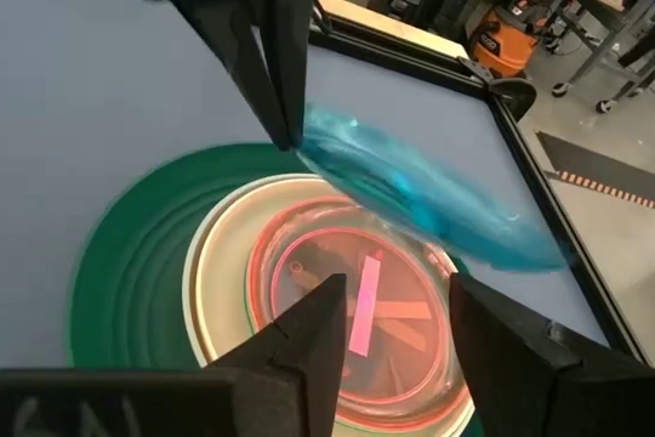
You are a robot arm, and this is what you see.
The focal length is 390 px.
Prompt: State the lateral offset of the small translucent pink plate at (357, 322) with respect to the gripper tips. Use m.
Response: 0.01 metres left.

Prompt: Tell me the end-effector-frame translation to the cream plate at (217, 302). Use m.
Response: 0.08 metres left, then 0.05 metres down, then 0.07 metres forward.

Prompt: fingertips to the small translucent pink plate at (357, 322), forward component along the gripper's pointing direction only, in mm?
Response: ~110 millimetres.

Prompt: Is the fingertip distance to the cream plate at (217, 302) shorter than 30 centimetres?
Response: Yep.

